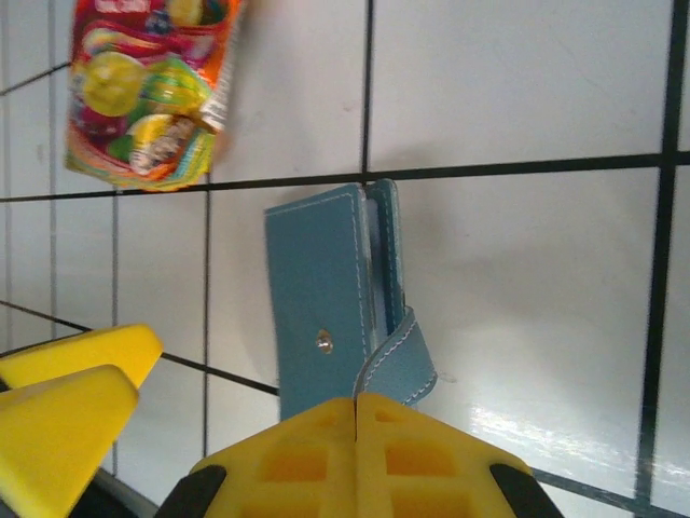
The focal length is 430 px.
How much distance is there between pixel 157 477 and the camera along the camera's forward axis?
0.268 metres

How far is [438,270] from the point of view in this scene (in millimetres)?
156

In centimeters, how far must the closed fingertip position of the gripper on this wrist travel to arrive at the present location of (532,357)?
7.4

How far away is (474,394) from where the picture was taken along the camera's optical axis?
149 millimetres

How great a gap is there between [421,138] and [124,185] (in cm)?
16.8

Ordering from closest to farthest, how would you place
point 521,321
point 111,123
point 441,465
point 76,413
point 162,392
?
point 441,465 → point 76,413 → point 521,321 → point 111,123 → point 162,392

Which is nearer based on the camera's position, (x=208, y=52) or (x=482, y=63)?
(x=482, y=63)

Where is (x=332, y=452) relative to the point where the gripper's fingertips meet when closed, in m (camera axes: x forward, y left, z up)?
(-0.025, 0.004, 0.004)

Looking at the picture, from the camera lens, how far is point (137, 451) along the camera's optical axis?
0.280 m

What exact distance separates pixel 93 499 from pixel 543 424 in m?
0.319

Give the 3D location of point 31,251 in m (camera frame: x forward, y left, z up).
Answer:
(0.370, 0.274, 0.010)

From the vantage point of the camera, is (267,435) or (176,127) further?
(176,127)

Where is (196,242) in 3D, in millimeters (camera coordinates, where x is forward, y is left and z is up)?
(236, 82, 12)

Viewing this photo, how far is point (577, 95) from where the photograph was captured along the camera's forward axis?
12.9 cm

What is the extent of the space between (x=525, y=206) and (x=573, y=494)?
9.2 centimetres

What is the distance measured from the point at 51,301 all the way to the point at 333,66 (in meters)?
0.316

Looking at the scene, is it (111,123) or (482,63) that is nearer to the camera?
(482,63)

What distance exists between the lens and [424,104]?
0.157m

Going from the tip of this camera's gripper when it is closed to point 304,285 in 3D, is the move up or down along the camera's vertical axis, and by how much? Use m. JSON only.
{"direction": "up", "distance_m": 0.026}

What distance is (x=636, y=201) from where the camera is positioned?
0.121m

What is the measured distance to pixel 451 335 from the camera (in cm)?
15.4

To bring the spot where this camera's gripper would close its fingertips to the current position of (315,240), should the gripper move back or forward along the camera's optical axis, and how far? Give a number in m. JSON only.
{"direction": "forward", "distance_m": 0.054}

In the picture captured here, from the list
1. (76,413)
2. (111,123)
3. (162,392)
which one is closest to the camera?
(76,413)

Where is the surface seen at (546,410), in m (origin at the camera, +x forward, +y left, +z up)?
(0.136, -0.065, -0.047)

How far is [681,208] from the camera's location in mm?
115

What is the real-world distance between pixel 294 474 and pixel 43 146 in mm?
391

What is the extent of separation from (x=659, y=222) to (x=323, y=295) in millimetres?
102
